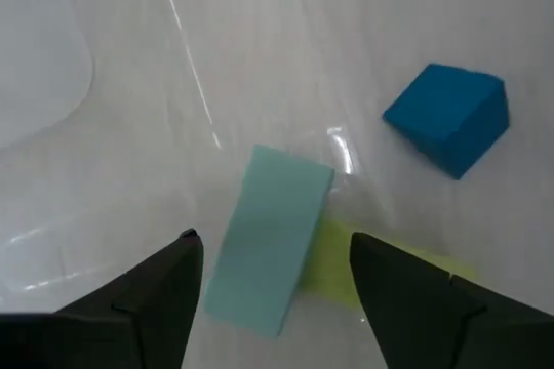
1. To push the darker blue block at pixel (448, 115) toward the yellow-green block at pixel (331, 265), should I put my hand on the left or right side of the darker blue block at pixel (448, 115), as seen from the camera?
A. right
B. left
A.
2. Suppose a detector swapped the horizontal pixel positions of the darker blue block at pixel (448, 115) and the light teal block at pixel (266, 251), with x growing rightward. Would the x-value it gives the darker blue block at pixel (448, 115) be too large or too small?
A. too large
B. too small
B.
